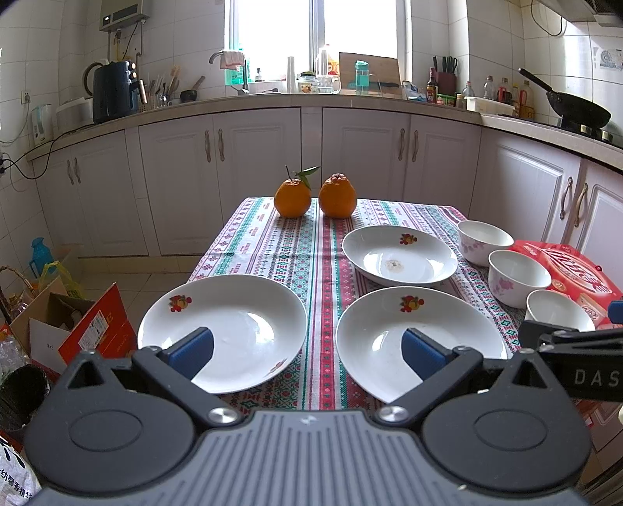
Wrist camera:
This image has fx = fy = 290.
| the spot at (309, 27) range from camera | 1.3 m |
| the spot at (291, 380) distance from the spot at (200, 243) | 1.2 m |
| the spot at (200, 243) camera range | 1.3 m |
